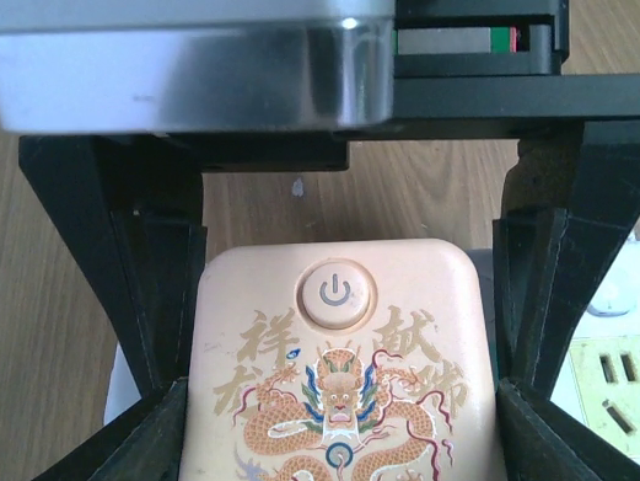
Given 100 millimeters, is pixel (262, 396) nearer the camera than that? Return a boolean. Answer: True
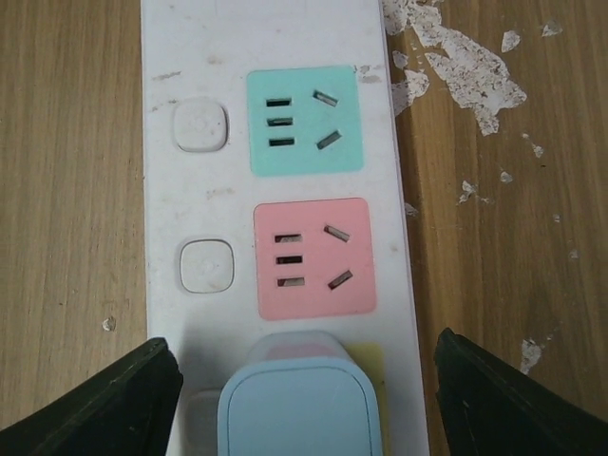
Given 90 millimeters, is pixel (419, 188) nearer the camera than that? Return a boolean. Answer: False
